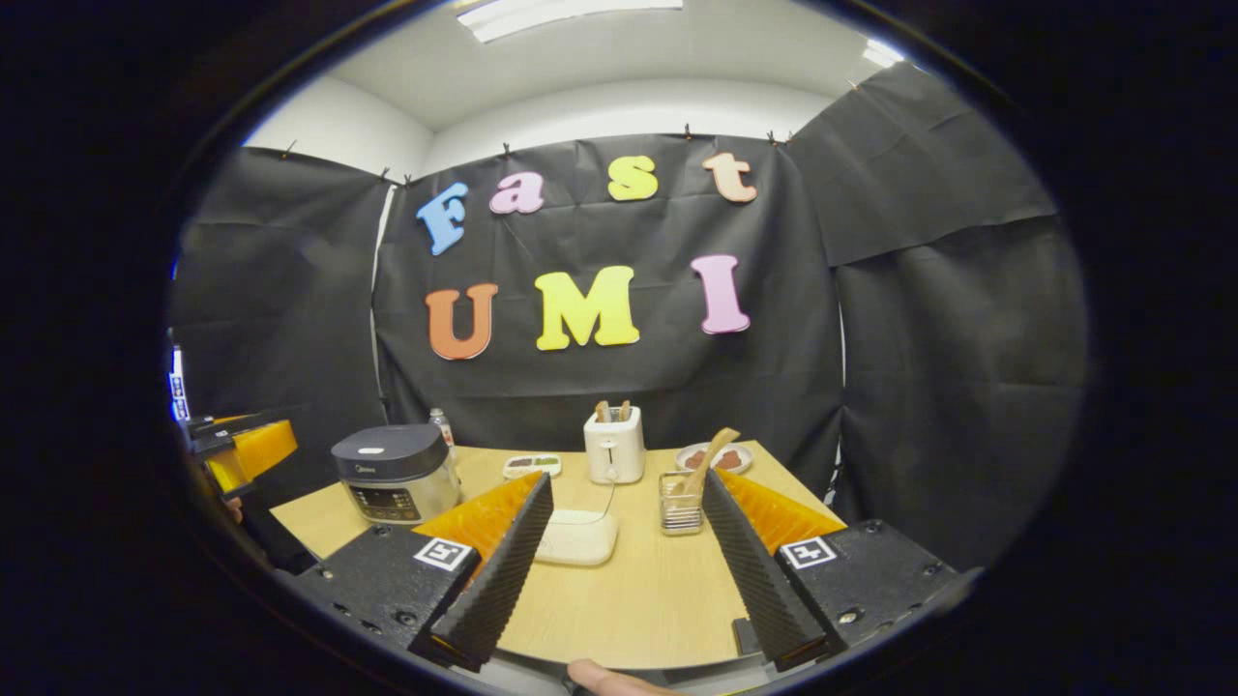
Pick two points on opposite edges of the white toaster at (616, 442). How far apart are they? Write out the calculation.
Real size ≈ 13.4 cm
Endpoints: (585, 447), (643, 439)
Size in pixels = √((643 - 585)² + (447 - 439)²) = 59 px
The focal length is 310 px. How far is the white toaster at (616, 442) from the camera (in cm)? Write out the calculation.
Depth = focal length × real size / size in pixels = 310 × 13.4 / 59 = 70.4 cm
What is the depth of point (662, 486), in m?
0.50
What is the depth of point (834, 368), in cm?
95.1
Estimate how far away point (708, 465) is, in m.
0.47
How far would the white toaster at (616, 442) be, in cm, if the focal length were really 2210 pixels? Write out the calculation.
Depth = focal length × real size / size in pixels = 2210 × 13.4 / 59 = 501.9 cm
